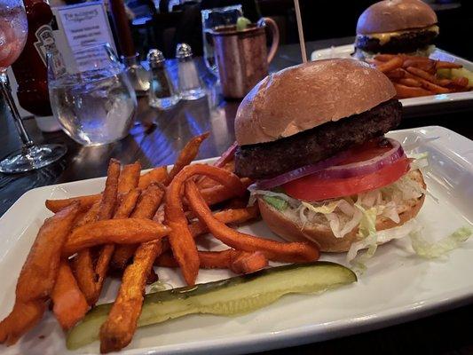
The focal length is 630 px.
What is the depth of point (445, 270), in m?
0.342
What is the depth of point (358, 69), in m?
0.380
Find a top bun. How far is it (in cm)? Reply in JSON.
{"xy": [308, 98], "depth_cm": 36.8}
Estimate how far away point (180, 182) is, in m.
0.388
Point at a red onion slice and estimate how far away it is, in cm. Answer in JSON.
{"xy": [335, 169], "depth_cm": 37.3}
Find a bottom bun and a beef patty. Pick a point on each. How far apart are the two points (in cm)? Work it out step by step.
Bottom bun: pixel (325, 231), depth ≈ 36.4 cm
Beef patty: pixel (315, 142), depth ≈ 36.8 cm
Gap in the image plane ≈ 5.1 cm
Depth gap = 36.8 - 36.4 = 0.4 cm
Total distance = √(gap in the image plane² + depth gap²) = √(5.1² + 0.4²) = 5.1 cm
